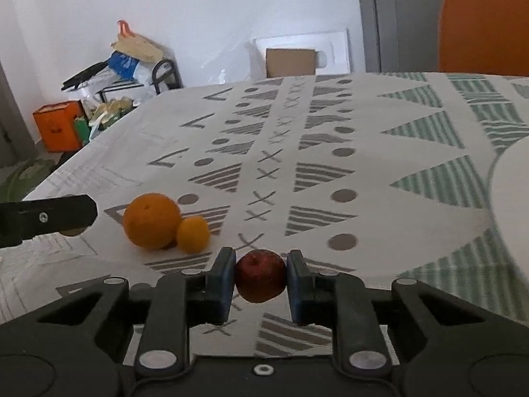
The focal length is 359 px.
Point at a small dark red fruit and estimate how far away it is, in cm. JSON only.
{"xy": [261, 275], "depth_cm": 11.7}
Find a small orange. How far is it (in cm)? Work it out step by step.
Location: (193, 234)
Endpoints: (193, 216), (193, 254)
Apparent span = 254 - 216 = 38 px
True span ≈ 2.6 cm
Distance from the camera = focal length * true span / apparent span = 359 * 2.6 / 38 = 24.6 cm
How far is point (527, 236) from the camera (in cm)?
16.8
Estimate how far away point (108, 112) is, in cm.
182.9
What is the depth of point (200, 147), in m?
0.368
